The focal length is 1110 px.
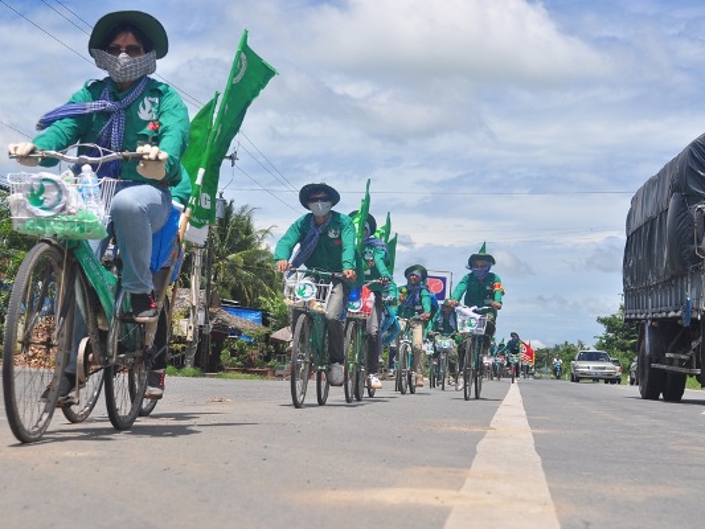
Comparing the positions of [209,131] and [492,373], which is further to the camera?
[492,373]

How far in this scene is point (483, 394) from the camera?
18.9 m

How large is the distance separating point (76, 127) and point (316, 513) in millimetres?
3620

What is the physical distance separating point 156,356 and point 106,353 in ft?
3.32

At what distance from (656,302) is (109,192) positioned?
13.7 metres

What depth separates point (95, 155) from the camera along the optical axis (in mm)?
6647

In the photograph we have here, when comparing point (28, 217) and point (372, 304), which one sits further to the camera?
point (372, 304)

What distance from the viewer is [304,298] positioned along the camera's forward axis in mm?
10808

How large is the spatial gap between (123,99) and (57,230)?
1433mm

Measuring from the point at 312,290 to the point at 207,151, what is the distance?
5.18 metres

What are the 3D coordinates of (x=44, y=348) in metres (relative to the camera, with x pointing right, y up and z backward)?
(-1.62, -0.44, -5.82)

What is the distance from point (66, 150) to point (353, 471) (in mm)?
2567

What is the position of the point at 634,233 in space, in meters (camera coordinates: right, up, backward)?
(5.25, 0.58, -20.76)

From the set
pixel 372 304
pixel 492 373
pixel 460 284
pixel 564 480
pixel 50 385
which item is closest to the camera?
pixel 564 480

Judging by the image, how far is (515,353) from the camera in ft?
138

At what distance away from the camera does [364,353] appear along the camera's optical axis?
1316 centimetres

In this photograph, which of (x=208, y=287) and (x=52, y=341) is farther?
(x=208, y=287)

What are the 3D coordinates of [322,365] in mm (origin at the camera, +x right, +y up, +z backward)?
(-310, -1029, -11310)

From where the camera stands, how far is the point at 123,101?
21.8 ft

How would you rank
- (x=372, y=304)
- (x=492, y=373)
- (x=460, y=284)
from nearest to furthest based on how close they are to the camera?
(x=372, y=304) < (x=460, y=284) < (x=492, y=373)

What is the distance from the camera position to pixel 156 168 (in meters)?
5.87

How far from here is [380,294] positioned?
1444 cm

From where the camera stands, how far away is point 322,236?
38.3 ft
